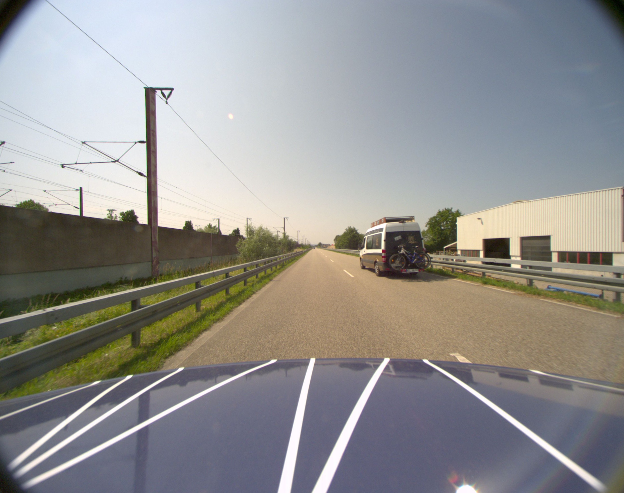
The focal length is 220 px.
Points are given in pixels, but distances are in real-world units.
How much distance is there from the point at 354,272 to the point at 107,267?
1272 cm

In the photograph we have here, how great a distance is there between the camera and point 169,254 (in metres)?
14.9

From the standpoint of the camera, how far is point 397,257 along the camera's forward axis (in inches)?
326

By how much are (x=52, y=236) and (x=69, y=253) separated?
86 centimetres

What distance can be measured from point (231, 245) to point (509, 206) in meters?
37.4

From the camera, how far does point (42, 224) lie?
7.95 metres

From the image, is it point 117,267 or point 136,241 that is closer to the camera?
point 117,267

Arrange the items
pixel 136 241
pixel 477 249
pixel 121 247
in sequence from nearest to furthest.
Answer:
pixel 121 247, pixel 136 241, pixel 477 249

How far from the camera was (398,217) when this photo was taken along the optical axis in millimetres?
8445

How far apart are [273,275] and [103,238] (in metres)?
8.12

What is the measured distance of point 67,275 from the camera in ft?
28.6

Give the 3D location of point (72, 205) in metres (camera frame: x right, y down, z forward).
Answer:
(-26.12, -4.65, 23.73)

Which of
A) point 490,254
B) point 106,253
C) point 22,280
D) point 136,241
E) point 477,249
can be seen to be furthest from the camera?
point 490,254

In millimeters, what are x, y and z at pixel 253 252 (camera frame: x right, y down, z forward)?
(-6064, 358, 22207)

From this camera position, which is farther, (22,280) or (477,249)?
(477,249)

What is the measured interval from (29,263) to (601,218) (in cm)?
3996

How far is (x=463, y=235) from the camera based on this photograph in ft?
127

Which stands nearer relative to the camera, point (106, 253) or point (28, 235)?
point (28, 235)

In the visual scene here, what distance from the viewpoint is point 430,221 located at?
8.13 m

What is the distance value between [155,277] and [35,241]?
6.04 m

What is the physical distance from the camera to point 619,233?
65.3 ft

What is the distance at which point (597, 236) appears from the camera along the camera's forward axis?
70.0 ft

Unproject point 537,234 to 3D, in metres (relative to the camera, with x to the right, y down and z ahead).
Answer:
(27.31, -1.81, 26.71)
